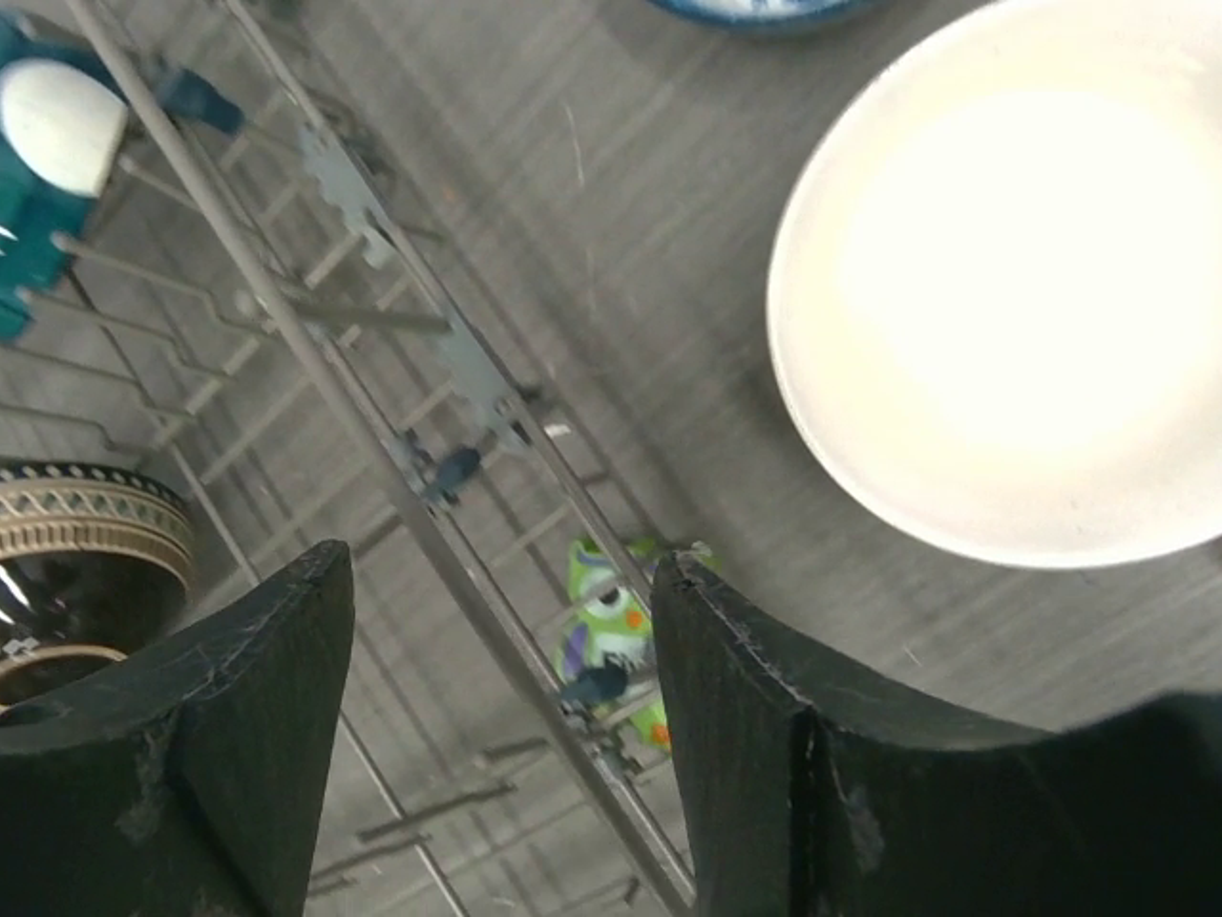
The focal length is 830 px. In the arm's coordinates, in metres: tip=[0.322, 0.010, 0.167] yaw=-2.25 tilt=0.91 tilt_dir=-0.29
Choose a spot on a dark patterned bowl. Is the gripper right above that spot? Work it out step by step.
Dark patterned bowl: at (35, 554)
Spot straight below the gripper: (697, 500)
Gap right in the picture ≈ -0.213 m
Gap up in the picture ≈ -0.020 m
Picture right, in the arm's axes = (cos(yaw), sin(yaw)) = (cos(-2.25), sin(-2.25)) = (-0.628, -0.778)
Picture up, in the arm's axes = (-sin(yaw), cos(yaw)) = (0.778, -0.628)
Move = gap right · picture right + gap up · picture up = -0.213 · (-0.628, -0.778) + (-0.020) · (0.778, -0.628) = (0.118, 0.178) m
New position = tip + move = (0.322, 0.010) + (0.118, 0.178) = (0.440, 0.188) m
Distance to move = √(0.118² + 0.178²) = 0.214 m
Lined up (within 0.02 m)? 0.214 ≥ 0.02, so no
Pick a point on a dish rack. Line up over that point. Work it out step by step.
Dish rack: at (226, 342)
Spot straight below the gripper: (697, 500)
Gap right in the picture ≈ -0.212 m
Gap up in the picture ≈ 0.063 m
Picture right, in the arm's axes = (cos(yaw), sin(yaw)) = (cos(-2.25), sin(-2.25)) = (-0.628, -0.778)
Picture up, in the arm's axes = (-sin(yaw), cos(yaw)) = (0.778, -0.628)
Move = gap right · picture right + gap up · picture up = -0.212 · (-0.628, -0.778) + 0.063 · (0.778, -0.628) = (0.182, 0.125) m
New position = tip + move = (0.322, 0.010) + (0.182, 0.125) = (0.504, 0.135) m
Distance to move = √(0.182² + 0.125²) = 0.221 m
Already lined up (within 0.02 m)? 0.221 ≥ 0.02, so no
